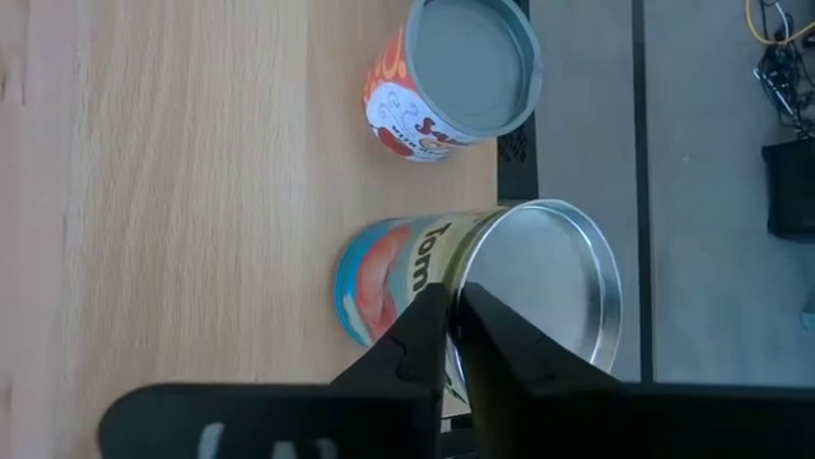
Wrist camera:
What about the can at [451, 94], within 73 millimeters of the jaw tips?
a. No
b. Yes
a
